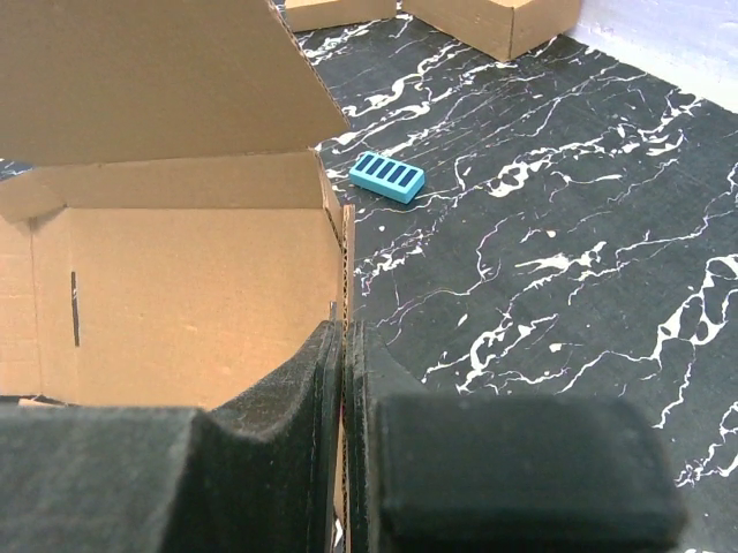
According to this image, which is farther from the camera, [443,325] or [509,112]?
[509,112]

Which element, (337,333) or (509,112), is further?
(509,112)

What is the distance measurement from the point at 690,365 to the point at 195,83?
289 millimetres

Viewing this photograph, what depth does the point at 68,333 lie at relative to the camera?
0.255 m

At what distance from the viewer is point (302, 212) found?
19.8 cm

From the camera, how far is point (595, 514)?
29 mm

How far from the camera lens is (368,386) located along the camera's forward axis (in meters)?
0.086

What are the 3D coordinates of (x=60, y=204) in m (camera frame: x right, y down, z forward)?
(-0.164, -0.040, 0.238)

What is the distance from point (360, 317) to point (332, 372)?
20.6 centimetres

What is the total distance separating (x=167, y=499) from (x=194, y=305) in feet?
0.663

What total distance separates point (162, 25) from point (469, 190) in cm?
27.9

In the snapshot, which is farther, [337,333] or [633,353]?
[633,353]

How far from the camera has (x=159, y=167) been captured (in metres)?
0.196

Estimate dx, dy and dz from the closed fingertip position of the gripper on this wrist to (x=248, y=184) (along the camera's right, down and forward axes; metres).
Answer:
(-0.044, -0.058, 0.045)

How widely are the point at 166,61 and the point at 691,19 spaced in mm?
439

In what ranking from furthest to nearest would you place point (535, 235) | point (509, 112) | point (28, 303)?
point (509, 112)
point (535, 235)
point (28, 303)

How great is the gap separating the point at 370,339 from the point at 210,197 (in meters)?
0.123

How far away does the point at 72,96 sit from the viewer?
0.157 m

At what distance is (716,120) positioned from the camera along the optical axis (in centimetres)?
36.0

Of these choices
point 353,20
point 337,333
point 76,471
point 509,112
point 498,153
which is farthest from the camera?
point 353,20

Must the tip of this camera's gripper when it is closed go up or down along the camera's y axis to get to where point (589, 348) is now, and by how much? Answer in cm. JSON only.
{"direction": "down", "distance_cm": 2.5}

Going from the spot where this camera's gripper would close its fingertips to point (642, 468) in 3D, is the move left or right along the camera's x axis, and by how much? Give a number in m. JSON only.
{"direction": "right", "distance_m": 0.027}

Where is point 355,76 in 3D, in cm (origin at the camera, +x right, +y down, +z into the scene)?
(-1.5, -22.0, 48.6)

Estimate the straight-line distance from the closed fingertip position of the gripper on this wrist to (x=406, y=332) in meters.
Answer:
0.159

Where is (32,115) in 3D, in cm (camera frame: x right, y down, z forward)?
(-12.9, -6.3, 17.2)

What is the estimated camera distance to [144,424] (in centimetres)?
3.3

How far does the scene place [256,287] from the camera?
21.1 centimetres
